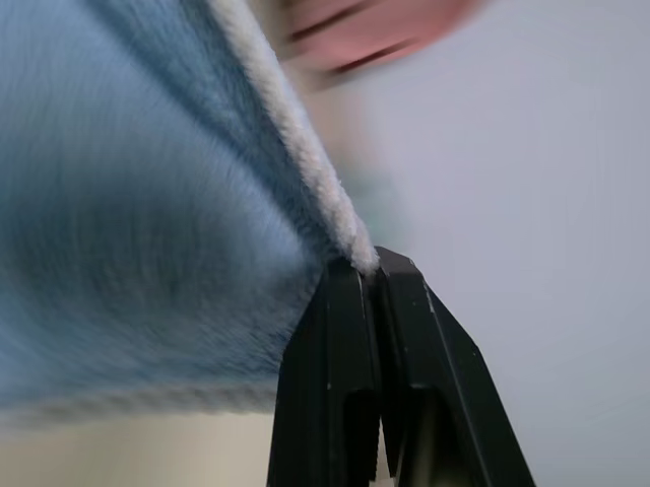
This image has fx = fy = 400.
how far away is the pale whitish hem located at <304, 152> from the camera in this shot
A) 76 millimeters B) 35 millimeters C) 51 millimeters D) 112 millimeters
A) 76 millimeters
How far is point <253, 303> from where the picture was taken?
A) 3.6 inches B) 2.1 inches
A) 3.6 inches
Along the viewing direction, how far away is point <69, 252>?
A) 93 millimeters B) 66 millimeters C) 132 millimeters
A) 93 millimeters
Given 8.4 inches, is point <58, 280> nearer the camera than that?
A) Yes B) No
A) Yes
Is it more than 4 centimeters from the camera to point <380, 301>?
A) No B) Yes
B) Yes
